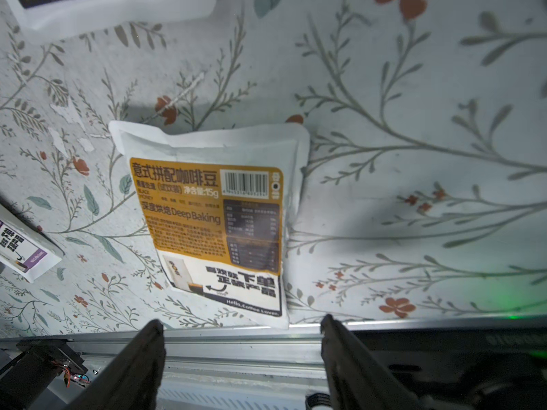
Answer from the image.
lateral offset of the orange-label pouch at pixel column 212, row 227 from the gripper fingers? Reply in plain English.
The side-to-side move that centers the gripper on the orange-label pouch at pixel column 212, row 227 is 2.0cm left.

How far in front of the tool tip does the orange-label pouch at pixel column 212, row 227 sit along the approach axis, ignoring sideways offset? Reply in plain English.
Along the tool axis, the orange-label pouch at pixel column 212, row 227 sits beyond the tool tip by 4.6cm.

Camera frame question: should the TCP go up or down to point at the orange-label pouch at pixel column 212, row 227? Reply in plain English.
To point straight at the orange-label pouch at pixel column 212, row 227, the robot's hand shifts in its camera picture up.

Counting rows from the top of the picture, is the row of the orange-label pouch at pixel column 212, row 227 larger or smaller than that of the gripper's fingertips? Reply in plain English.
The row number is smaller for the orange-label pouch at pixel column 212, row 227.

